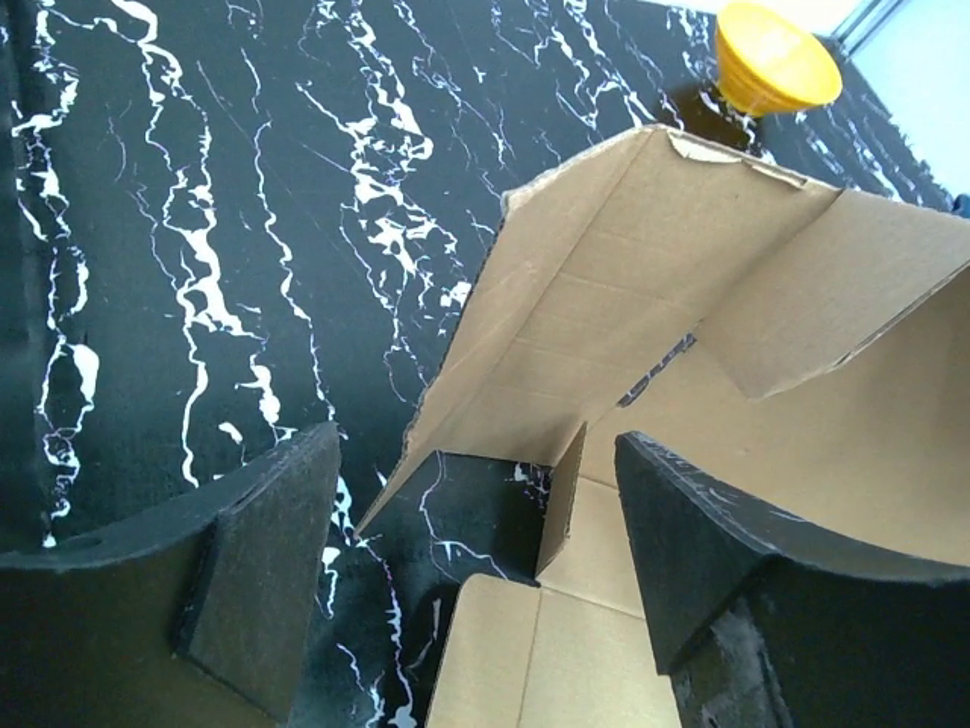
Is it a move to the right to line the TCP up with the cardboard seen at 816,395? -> yes
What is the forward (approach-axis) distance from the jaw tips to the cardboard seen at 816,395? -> 5.9 centimetres
